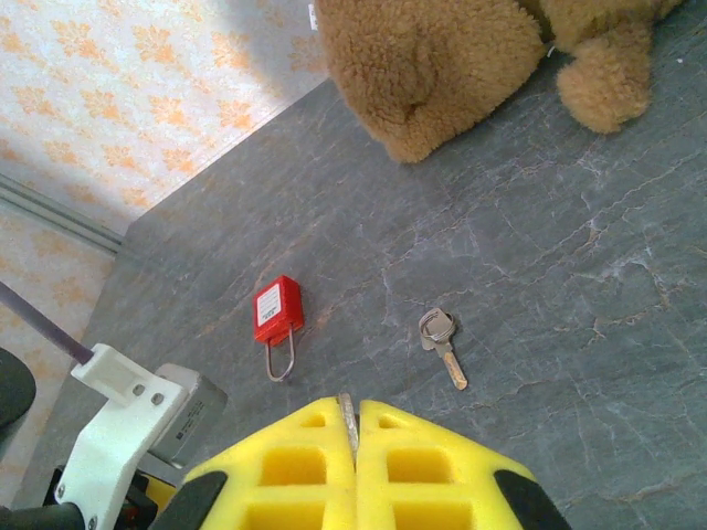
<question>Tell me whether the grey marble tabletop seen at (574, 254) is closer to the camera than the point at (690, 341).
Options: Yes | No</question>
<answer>No</answer>
